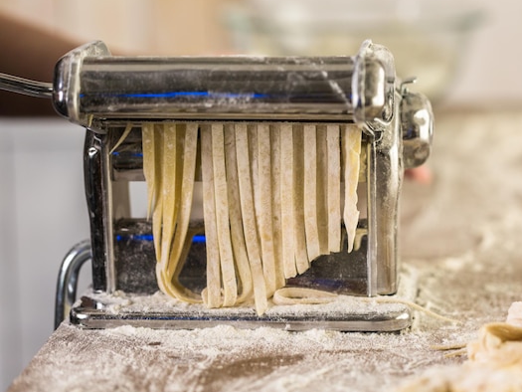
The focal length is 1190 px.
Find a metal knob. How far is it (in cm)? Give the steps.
Position in the image: (416, 125)
Endpoints: (414, 79), (418, 165)
Size in pixels = √((418 - 414)² + (165 - 79)²) = 86 px
Physical size ≈ 5.1 cm
Distance from the camera = focal length × physical size / size in pixels = 1190 × 5.1 / 86 = 70.6 cm
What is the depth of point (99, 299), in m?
0.674
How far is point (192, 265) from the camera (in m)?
0.685
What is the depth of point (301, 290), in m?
0.675
